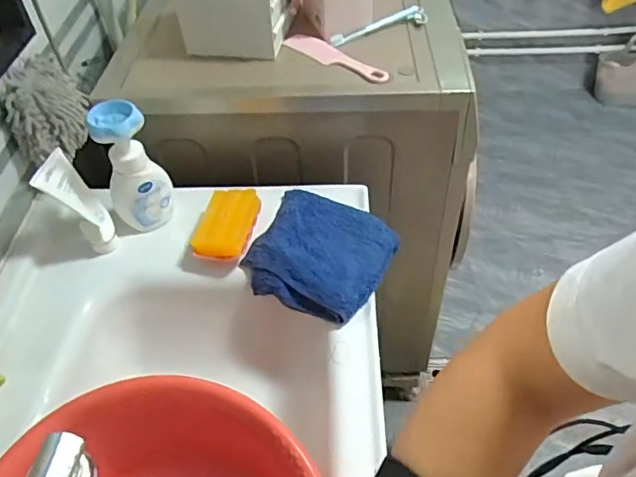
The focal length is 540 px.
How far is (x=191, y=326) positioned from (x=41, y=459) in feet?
1.349

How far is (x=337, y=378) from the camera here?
64.0cm

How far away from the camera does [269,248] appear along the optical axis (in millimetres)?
729

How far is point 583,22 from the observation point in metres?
1.929

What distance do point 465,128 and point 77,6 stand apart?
696 millimetres

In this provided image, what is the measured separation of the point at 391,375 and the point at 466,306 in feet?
1.427

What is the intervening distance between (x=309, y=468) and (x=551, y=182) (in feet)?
5.966

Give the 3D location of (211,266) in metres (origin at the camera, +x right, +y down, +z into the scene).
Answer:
(-0.148, 0.039, 0.740)

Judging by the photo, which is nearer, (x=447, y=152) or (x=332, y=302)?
(x=332, y=302)

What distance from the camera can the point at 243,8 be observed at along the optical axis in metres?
0.819

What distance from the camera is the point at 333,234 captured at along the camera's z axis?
0.743 meters

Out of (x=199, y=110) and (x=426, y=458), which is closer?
(x=426, y=458)

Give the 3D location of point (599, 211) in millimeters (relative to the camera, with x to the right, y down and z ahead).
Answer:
(1011, -99, 1925)

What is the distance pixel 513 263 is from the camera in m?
1.822

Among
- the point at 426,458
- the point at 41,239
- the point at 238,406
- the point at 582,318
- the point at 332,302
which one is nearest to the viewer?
the point at 582,318

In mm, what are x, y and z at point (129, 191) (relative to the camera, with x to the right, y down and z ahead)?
(-263, -66, 749)

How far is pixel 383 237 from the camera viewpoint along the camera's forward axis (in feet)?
2.407

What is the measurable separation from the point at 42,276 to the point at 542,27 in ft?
6.241

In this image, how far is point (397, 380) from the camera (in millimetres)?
1438

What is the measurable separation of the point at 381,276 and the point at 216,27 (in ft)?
1.587

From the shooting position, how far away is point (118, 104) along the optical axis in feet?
2.294

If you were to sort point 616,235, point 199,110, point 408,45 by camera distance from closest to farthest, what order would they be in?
point 199,110
point 408,45
point 616,235

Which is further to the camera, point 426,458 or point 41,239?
point 41,239
